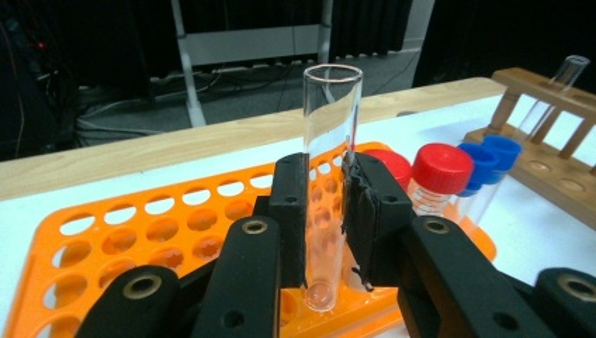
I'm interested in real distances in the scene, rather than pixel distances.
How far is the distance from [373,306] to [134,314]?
123 mm

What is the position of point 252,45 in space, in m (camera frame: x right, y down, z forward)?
(-0.237, -0.641, 1.577)

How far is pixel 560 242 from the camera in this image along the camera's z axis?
240mm

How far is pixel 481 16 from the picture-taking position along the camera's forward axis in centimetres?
109.6

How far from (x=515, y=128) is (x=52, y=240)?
43.7 cm

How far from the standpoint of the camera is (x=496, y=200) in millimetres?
276

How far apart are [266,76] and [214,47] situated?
568mm

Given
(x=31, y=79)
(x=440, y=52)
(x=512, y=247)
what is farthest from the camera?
(x=440, y=52)

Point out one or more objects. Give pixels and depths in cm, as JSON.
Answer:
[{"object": "orange rack", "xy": [141, 233], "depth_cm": 17.2}]

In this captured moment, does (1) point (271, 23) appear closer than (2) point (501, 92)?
No

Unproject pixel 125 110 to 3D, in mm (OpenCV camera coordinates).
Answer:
(-928, -318, 1635)

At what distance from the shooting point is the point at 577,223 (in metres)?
0.257

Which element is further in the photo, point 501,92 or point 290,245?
point 501,92

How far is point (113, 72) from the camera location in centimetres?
146.7

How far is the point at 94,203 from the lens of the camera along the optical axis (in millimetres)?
188

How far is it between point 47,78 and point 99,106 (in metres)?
0.363

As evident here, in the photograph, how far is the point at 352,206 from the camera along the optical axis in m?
0.085

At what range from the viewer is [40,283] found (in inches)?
5.73
